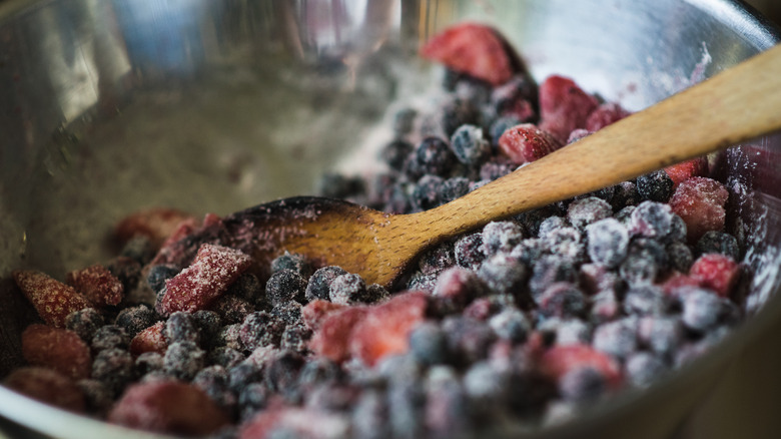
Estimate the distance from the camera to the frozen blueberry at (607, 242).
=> roughly 19.7 cm
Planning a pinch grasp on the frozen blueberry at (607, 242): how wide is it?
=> roughly 1.2 cm
